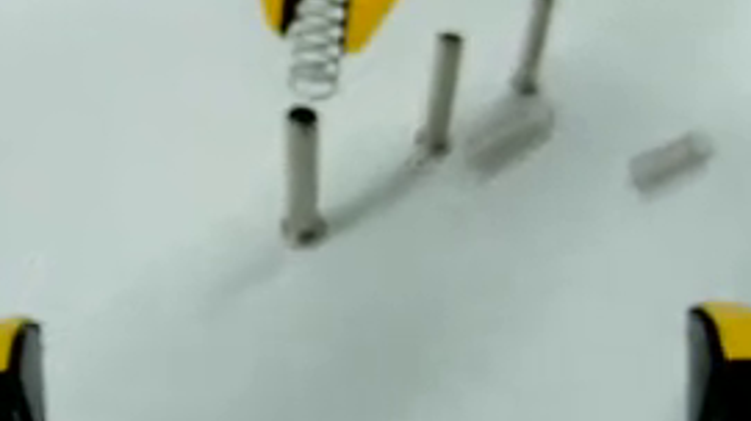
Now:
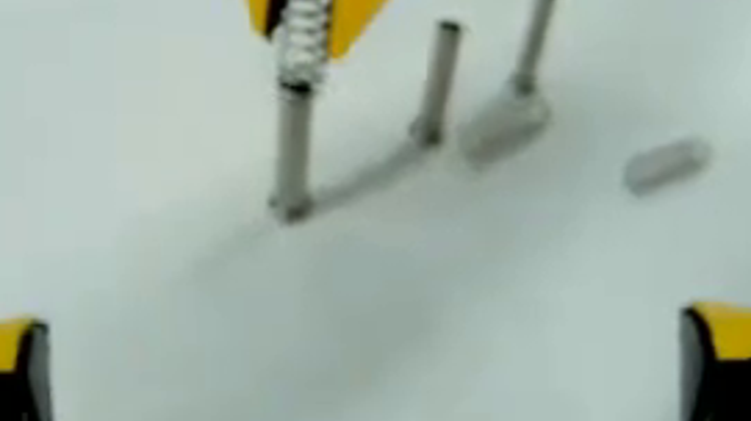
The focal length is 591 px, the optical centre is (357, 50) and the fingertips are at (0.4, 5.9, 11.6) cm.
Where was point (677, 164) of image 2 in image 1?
[682, 159]
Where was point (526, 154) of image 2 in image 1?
[532, 158]
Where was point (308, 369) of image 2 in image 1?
[327, 391]
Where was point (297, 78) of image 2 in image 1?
[303, 105]
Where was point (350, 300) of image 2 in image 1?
[365, 319]
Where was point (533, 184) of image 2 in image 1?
[540, 188]
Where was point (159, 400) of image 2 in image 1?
out of view
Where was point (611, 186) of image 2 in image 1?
[616, 186]
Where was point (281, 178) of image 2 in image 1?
[291, 202]
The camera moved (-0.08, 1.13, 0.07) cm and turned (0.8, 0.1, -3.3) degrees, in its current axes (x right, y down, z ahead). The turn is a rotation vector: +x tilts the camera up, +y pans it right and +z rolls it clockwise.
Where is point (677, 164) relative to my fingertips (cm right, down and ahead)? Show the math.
In image 1: (682, 159)
Lens distortion: too large to triangulate
Estimated depth: about 25.2 cm
Right of the camera: about 15.5 cm
Down from the camera: about 5.6 cm
Offset = (right, down, depth) - fingertips = (15.5, 5.6, 25.2) - (0.4, 5.9, 11.6) = (15.1, -0.3, 13.6) cm
Between the fingers? no
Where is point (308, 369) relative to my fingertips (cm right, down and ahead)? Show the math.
In image 1: (327, 391)
Lens distortion: too large to triangulate
Estimated depth: about 16.2 cm
Right of the camera: about -1.5 cm
Down from the camera: about 9.8 cm
Offset = (right, down, depth) - fingertips = (-1.5, 9.8, 16.2) - (0.4, 5.9, 11.6) = (-1.9, 3.9, 4.6) cm
Between the fingers? no
